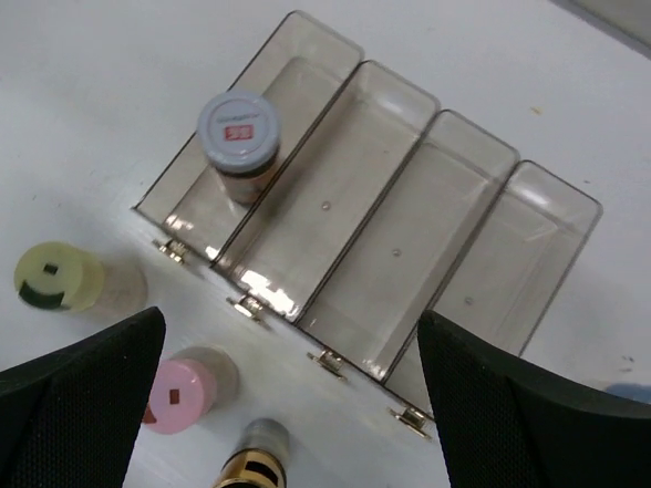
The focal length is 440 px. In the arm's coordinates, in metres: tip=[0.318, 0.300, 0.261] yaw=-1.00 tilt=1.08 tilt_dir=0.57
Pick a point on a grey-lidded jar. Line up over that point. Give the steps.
Grey-lidded jar: at (238, 122)
Spot straight below the gripper: (301, 340)
Offset right in the picture ≈ -0.047 m
Offset up in the picture ≈ 0.155 m
Picture right, in the arm's axes = (cos(yaw), sin(yaw)) = (cos(-1.00), sin(-1.00)) = (0.540, -0.841)
Picture up, in the arm's axes = (-sin(yaw), cos(yaw)) = (0.841, 0.540)
Move = offset right * picture right + offset up * picture up = -0.047 * (0.540, -0.841) + 0.155 * (0.841, 0.540) = (0.105, 0.123) m
New position = tip + move = (0.318, 0.300) + (0.105, 0.123) = (0.423, 0.423) m
Distance to move = sqrt(0.105^2 + 0.123^2) = 0.162 m
Already lined up (within 0.02 m)? 0.162 >= 0.02, so no
